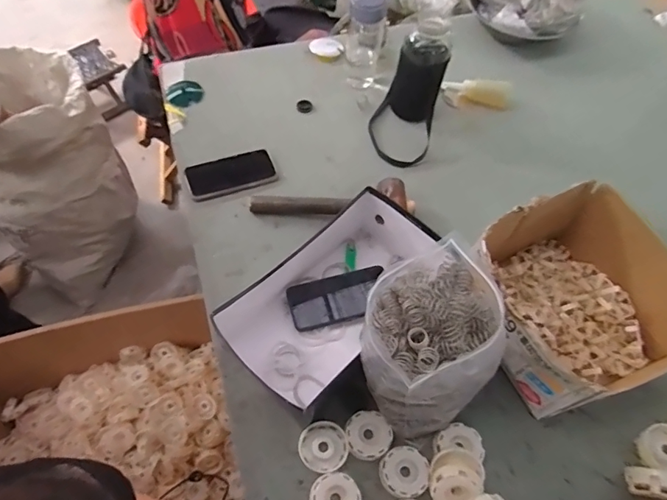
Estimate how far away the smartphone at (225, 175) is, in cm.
85.0
